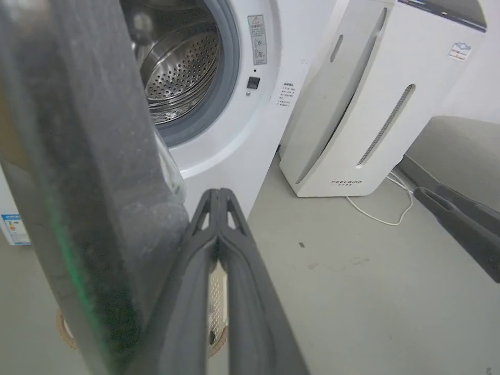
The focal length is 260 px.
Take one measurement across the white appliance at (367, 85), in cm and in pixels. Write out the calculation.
True size ≈ 41.6 cm
Edges: (321, 57), (427, 122)
Size in pixels = √((427 - 321)² + (122 - 57)²) = 124 px
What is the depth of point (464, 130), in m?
1.122
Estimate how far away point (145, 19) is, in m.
0.689
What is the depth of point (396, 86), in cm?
72.0
